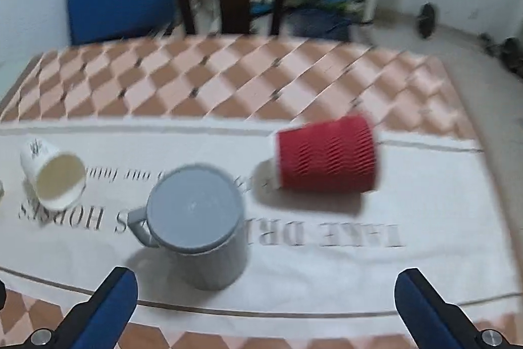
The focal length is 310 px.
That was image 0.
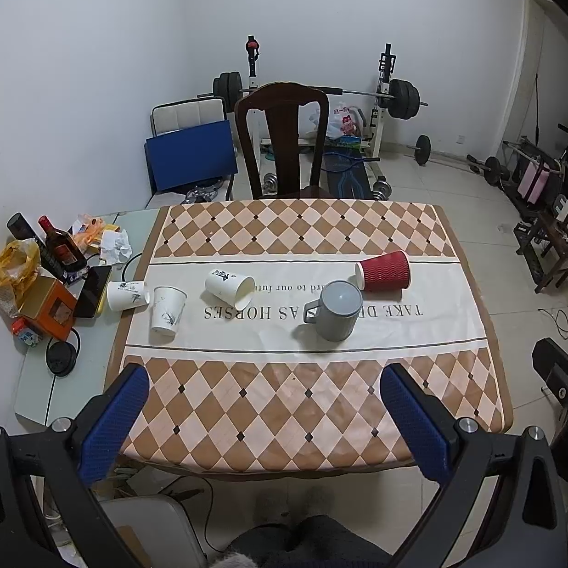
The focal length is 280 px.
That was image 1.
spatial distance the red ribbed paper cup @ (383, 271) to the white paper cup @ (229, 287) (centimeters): 31.8
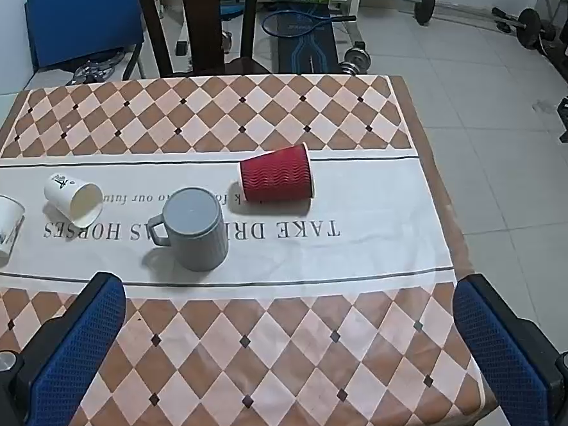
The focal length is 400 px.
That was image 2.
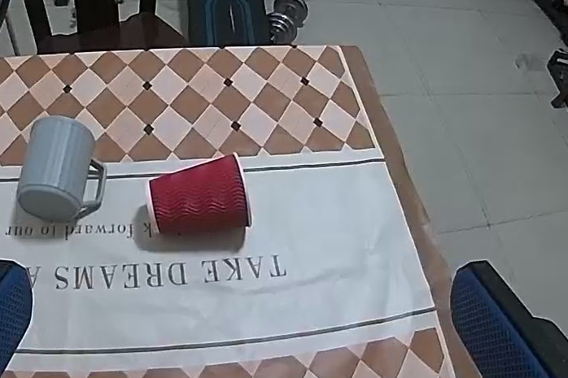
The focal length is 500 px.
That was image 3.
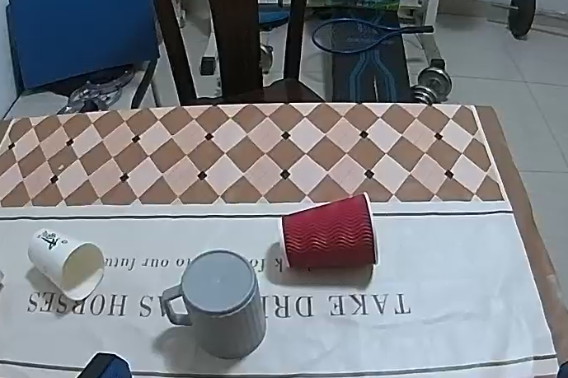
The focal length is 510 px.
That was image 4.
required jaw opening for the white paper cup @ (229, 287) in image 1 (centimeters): 6.3
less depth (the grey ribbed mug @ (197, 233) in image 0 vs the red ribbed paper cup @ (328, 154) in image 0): grey ribbed mug
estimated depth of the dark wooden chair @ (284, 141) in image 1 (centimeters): 112.6
